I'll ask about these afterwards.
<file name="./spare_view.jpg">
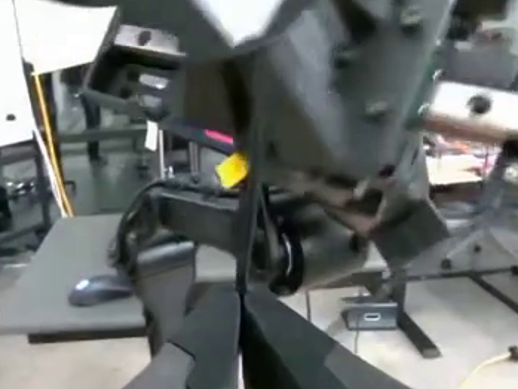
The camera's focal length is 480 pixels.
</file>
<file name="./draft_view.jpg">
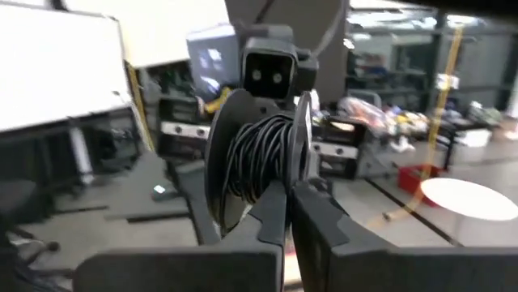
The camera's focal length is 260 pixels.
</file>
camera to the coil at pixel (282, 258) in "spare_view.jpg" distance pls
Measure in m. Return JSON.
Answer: {"answer_m": 0.27}
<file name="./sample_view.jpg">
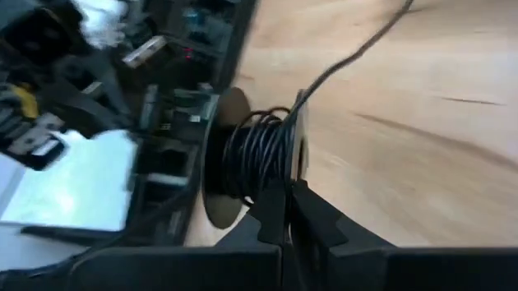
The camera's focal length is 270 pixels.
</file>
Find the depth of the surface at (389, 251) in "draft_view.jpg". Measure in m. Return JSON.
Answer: {"answer_m": 0.04}
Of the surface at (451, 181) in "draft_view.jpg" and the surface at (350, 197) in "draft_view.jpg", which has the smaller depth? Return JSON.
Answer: {"answer": "surface at (451, 181) in \"draft_view.jpg\""}
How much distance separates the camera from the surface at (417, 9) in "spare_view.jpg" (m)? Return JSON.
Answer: {"answer_m": 0.14}
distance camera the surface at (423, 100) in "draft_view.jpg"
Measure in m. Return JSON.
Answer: {"answer_m": 3.78}
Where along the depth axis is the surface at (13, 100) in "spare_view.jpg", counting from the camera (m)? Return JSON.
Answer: {"answer_m": 2.68}
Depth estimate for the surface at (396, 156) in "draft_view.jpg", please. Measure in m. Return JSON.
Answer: {"answer_m": 3.46}
